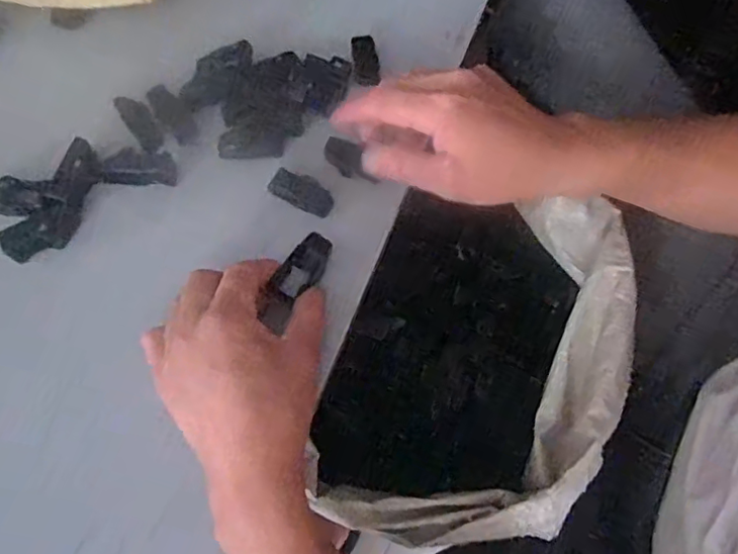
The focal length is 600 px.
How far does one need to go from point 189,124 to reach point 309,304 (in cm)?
16.5

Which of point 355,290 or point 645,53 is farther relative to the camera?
point 645,53

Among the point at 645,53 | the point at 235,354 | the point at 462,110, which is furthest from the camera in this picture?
the point at 645,53

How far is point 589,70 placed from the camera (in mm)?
513

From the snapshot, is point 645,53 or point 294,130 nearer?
point 294,130

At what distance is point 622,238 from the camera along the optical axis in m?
0.48

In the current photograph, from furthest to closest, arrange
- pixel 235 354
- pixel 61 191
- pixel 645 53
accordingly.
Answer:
pixel 645 53 > pixel 61 191 > pixel 235 354

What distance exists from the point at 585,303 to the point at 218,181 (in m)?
0.29

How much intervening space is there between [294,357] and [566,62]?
14.19 inches

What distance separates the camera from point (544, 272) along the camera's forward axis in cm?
50.4

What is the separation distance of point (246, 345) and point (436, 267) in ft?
0.70

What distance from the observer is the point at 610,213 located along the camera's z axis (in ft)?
1.59

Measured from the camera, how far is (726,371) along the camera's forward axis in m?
0.43

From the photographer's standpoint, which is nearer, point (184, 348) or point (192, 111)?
point (184, 348)

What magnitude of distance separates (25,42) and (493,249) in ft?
1.33

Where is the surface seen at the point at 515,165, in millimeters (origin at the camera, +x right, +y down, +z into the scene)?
(91, -70, 375)

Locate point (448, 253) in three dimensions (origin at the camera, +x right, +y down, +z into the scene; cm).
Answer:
(6.6, -2.0, 49.7)

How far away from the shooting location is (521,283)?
0.50m

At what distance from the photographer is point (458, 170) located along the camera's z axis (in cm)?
37.5

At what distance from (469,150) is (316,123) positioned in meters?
0.13

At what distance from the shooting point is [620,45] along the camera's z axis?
0.51m

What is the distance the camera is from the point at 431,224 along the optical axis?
0.50 meters

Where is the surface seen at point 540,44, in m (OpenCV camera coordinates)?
(0.148, -0.201, 0.518)
